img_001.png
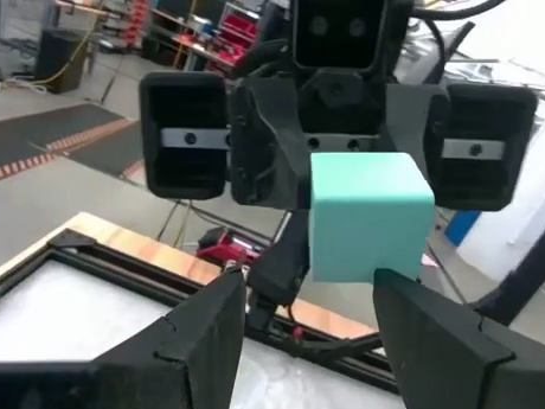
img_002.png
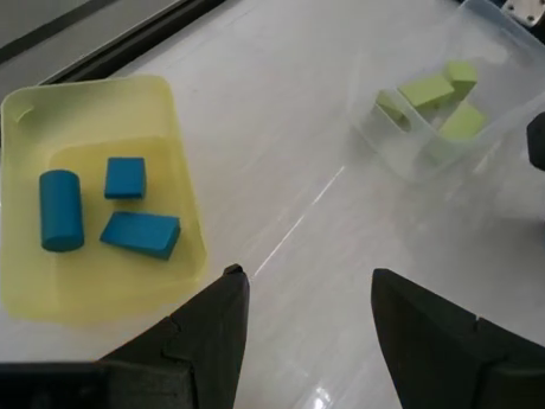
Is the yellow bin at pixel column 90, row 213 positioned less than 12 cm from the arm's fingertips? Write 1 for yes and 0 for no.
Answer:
0
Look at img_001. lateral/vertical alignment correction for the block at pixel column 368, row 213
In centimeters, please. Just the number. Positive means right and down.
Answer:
1.2, -2.4
